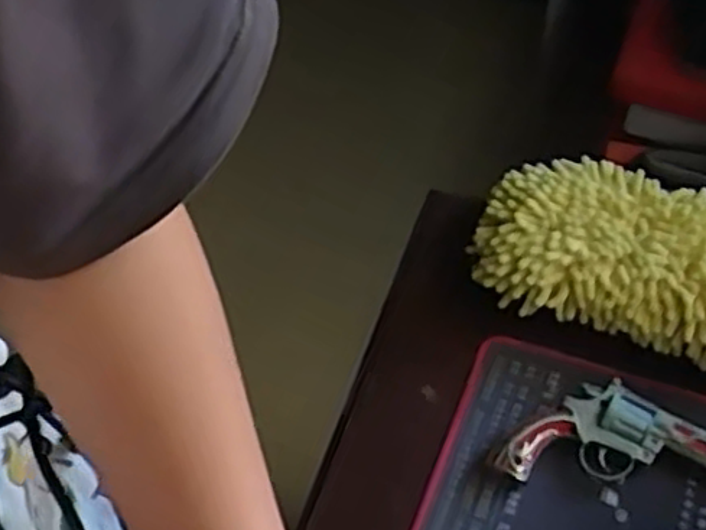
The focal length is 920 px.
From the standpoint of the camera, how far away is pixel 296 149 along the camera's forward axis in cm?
175.5

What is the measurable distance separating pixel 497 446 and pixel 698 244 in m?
0.218

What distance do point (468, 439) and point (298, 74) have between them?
1212 millimetres

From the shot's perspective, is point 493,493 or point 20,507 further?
point 493,493

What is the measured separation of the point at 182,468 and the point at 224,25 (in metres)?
0.162

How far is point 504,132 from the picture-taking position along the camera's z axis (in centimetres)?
150.8

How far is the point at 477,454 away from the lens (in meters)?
0.671

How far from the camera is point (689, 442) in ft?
2.139

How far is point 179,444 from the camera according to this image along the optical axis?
34.7cm

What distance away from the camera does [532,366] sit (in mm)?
720

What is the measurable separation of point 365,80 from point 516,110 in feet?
1.133

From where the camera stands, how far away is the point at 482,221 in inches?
29.73

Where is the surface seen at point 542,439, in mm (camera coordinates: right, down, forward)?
(137, 126, 661)

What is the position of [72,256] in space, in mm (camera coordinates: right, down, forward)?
(-96, -3, 322)

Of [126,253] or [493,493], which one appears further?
[493,493]

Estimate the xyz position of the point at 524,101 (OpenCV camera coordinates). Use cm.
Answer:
(28.0, -26.6, 148.3)

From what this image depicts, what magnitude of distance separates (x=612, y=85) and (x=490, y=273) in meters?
0.689

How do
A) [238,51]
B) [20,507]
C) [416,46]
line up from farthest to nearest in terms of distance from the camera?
[416,46], [20,507], [238,51]

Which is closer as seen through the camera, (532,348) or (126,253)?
(126,253)

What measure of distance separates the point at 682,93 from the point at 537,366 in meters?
0.637

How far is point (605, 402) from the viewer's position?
2.179 feet

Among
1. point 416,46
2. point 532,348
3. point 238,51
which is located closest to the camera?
point 238,51

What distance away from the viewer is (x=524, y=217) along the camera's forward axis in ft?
2.385
